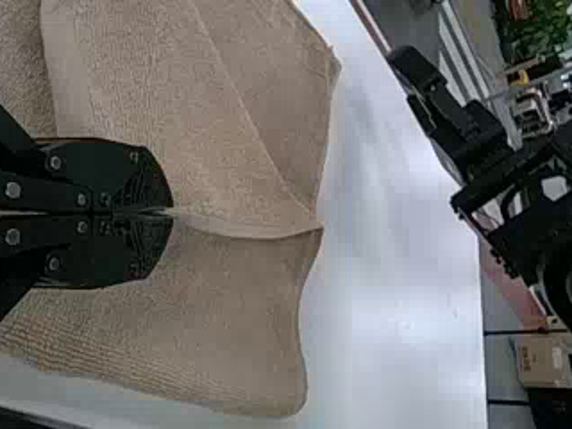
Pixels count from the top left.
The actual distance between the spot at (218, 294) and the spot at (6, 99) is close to 16 centimeters.
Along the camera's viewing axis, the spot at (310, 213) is 36 centimeters out.
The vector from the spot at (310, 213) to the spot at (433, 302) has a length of 32 centimeters.
